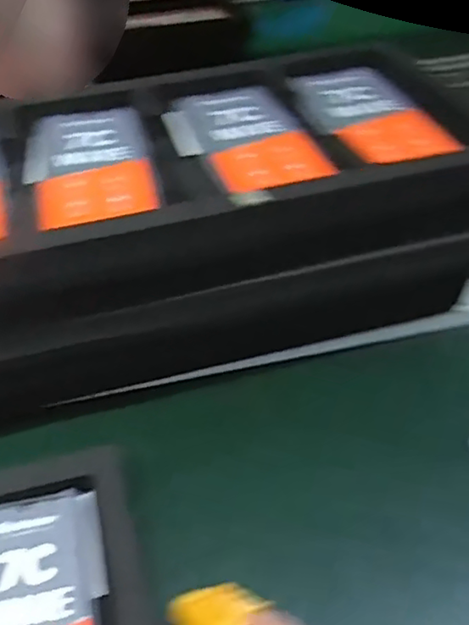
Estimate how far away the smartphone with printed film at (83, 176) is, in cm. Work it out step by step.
Endpoints: (24, 178), (149, 153)
Real size ≈ 9.4 cm
Size in the image = sqrt((149 - 24)^2 + (178 - 153)^2) = 127 px
Focal length ≈ 620 px
Distance = focal length * real size / size in the image = 620 * 9.4 / 127 = 45.9 cm
